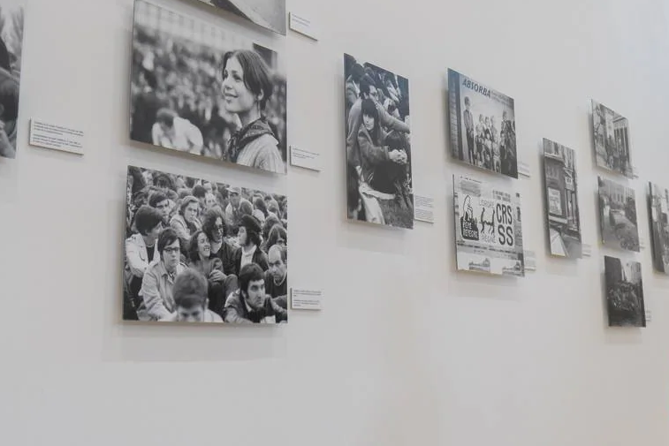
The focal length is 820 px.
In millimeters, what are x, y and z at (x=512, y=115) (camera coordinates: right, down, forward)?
(759, -460, 3465)

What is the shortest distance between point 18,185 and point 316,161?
0.94 m

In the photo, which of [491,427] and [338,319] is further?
[491,427]

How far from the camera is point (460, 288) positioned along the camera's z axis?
3.05 meters

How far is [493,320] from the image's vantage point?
3.21m

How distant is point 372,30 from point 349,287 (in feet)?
2.97

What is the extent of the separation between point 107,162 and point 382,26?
1.27 m

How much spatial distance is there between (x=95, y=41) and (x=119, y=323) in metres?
0.66

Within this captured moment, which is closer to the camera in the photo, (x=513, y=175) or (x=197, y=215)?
(x=197, y=215)

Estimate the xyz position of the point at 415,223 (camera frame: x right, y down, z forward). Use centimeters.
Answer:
(29, 0, 287)

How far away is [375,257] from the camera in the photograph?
8.71 feet

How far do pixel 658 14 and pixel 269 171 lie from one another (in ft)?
13.1

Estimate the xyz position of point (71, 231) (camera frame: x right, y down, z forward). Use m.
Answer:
(-0.58, 0.02, 1.86)

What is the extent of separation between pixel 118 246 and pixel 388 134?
112cm

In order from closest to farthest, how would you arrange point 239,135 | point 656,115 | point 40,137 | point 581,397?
point 40,137, point 239,135, point 581,397, point 656,115

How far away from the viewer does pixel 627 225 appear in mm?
4380

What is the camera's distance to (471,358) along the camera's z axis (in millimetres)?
3048

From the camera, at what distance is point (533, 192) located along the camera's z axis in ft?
11.7

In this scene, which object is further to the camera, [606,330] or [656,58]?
[656,58]

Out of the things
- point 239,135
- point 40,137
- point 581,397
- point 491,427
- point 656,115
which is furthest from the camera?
point 656,115

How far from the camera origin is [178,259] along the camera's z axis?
79.9 inches

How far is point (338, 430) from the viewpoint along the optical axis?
95.2 inches

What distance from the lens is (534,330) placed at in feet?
11.4
